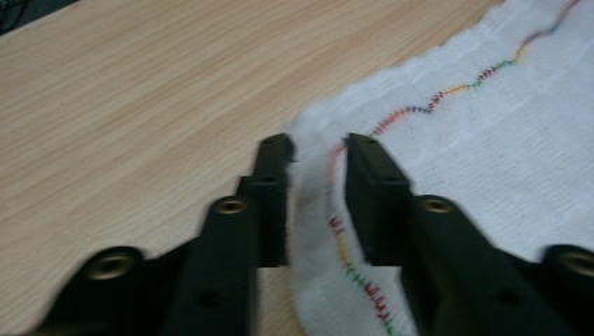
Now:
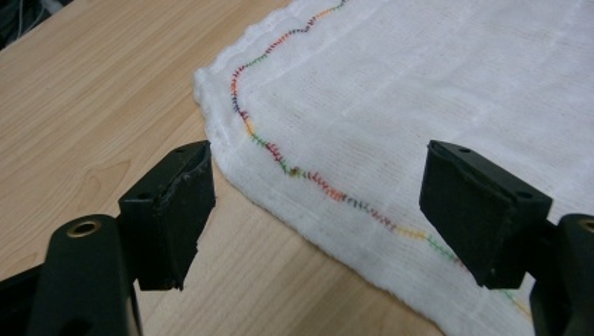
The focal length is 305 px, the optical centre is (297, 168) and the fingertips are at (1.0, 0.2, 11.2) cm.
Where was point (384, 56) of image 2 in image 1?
[539, 181]
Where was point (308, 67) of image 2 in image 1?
[432, 172]
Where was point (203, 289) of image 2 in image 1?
out of view
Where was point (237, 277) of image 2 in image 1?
out of view
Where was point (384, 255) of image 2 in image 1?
out of view
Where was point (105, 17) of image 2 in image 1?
[154, 17]
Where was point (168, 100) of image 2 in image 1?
[225, 165]
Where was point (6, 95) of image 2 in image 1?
[3, 100]
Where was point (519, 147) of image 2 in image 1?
out of view
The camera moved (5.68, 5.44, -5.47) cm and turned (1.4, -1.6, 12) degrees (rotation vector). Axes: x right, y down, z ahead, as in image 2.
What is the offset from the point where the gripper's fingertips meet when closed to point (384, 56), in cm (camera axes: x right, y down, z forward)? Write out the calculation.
Match in image 1: (539, 181)
Lens distortion: small
With the camera's turn undone = (539, 181) rotated by (-1.4, 1.6, -12) degrees = (551, 136)
Parallax in x = 551 - 384 = 167 px
Pixels from centre = 551 - 297 = 254 px
Depth = (focal length × move right - pixels from centre × move ahead) / parallax = (305 × 5.68 - 254 × (-5.47)) / 167 = (1732.4 - (-1389.38)) / 167 = 3121.78 / 167 = 18.7 cm
Right of the camera = (x - centre x) × depth / focal length = (384 - 297) × 18.7 / 305 = 5.3 cm
Down from the camera = (y - centre y) × depth / focal length = (56 - 168) × 18.7 / 305 = -6.9 cm
From the fingertips = (right, down, depth) - fingertips = (5.3, -6.9, 18.7) - (1.0, 0.2, 11.2) = (4.3, -7.1, 7.5) cm
Between the fingers? no
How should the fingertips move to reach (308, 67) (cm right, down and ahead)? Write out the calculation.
Match in image 1: (432, 172)
Lens distortion: small
With the camera's turn undone = (432, 172) rotated by (-1.4, 1.6, -12) degrees = (441, 150)
Parallax in x = 441 - 308 = 133 px
Pixels from centre = 441 - 297 = 144 px
Depth = (focal length × move right - pixels from centre × move ahead) / parallax = (305 × 5.68 - 144 × (-5.47)) / 133 = (1732.4 - (-787.68)) / 133 = 2520.08 / 133 = 18.9 cm
Right of the camera = (x - centre x) × depth / focal length = (308 - 297) × 18.9 / 305 = 0.7 cm
Down from the camera = (y - centre y) × depth / focal length = (67 - 168) × 18.9 / 305 = -6.3 cm
From the fingertips = (right, down, depth) - fingertips = (0.7, -6.3, 18.9) - (1.0, 0.2, 11.2) = (-0.3, -6.5, 7.7) cm
Between the fingers? no
